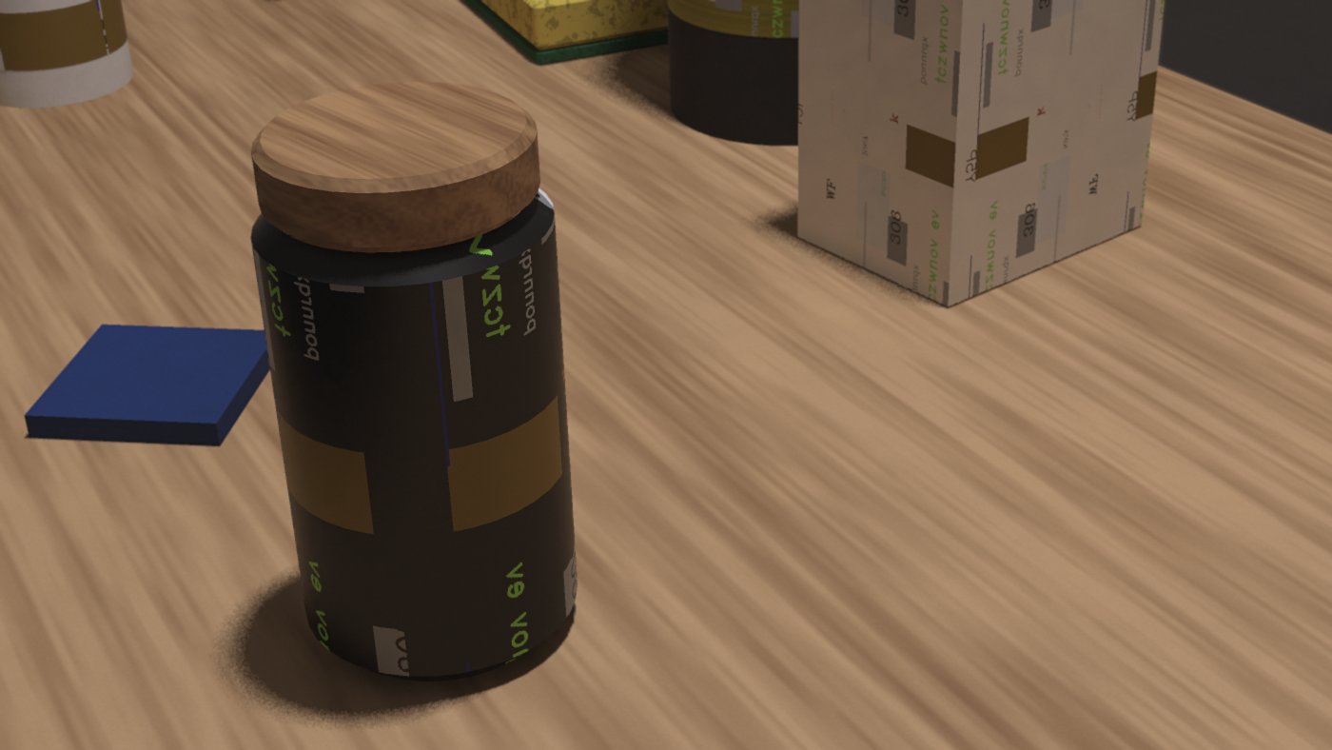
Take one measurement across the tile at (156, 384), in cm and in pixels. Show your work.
True size ≈ 5.5 cm
Edges: (54, 381), (257, 388)
Size in pixels = √((257 − 54)² + (388 − 381)²) = 203 px
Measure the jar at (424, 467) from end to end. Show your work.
True size ≈ 12.5 cm
Edges: (389, 83), (444, 680)
Size in pixels = √((444 − 389)² + (680 − 83)²) = 600 px
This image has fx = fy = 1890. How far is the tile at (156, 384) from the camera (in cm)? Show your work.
Distance = focal length × true size / size in pixels = 1890 × 5.5 / 203 = 51.2 cm
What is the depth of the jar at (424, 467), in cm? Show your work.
Distance = focal length × true size / size in pixels = 1890 × 12.5 / 600 = 39.4 cm
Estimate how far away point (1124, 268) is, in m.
0.575
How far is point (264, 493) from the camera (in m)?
0.476
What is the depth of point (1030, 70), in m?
0.539
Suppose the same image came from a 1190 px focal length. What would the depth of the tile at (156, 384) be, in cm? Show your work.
Distance = focal length × true size / size in pixels = 1190 × 5.5 / 203 = 32.2 cm
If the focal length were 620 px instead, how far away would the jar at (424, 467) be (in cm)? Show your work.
Distance = focal length × true size / size in pixels = 620 × 12.5 / 600 = 12.9 cm
